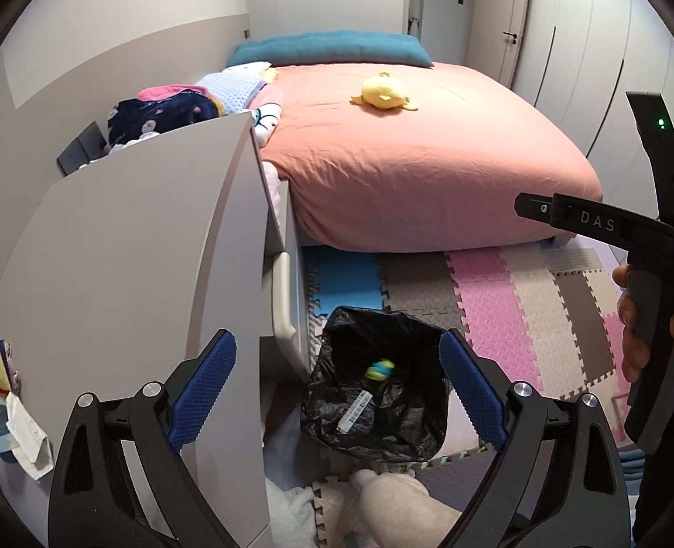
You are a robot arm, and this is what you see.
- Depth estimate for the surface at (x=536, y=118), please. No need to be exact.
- 1.00 m
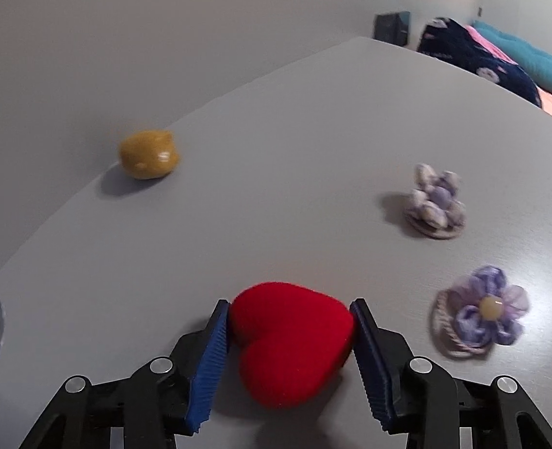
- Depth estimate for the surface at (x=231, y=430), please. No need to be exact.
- 0.09 m
